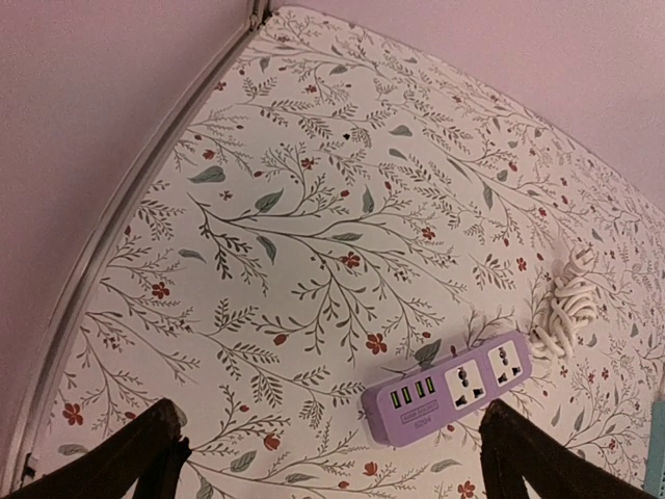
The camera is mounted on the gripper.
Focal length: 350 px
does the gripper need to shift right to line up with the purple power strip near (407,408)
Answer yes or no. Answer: yes
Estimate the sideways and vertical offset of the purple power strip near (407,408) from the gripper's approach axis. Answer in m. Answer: right: 0.06 m and down: 0.12 m
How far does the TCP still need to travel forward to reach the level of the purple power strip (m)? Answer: about 0.10 m
